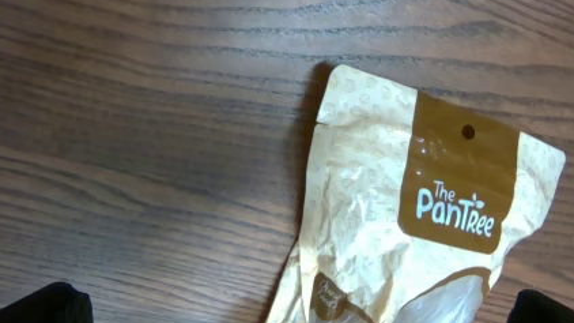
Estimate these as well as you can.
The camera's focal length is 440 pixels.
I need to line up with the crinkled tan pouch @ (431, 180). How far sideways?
right by 6.3 centimeters
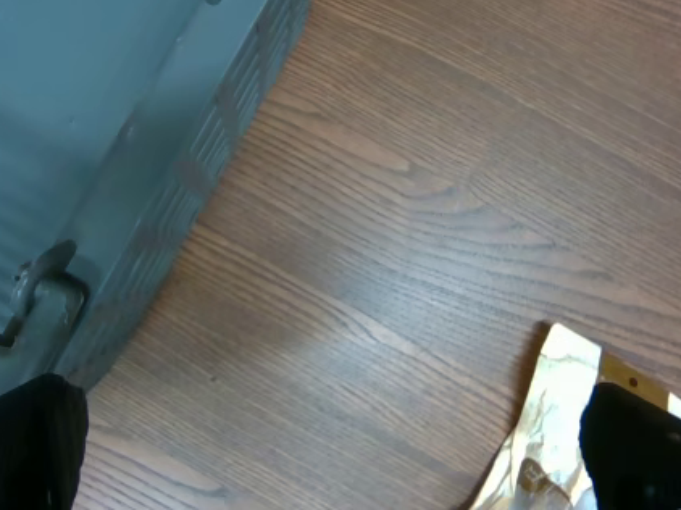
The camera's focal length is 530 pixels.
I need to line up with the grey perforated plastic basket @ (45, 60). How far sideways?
left by 21.3 centimeters
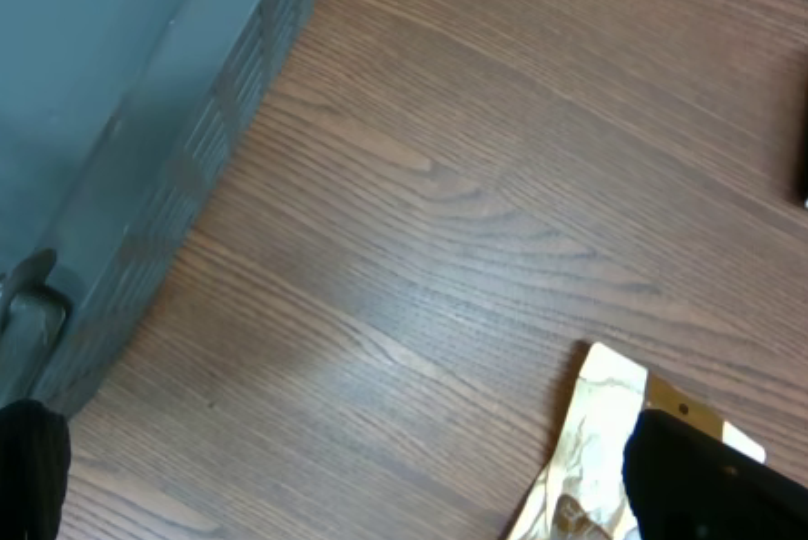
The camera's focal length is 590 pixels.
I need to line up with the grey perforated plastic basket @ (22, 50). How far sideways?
left by 21.9 centimeters
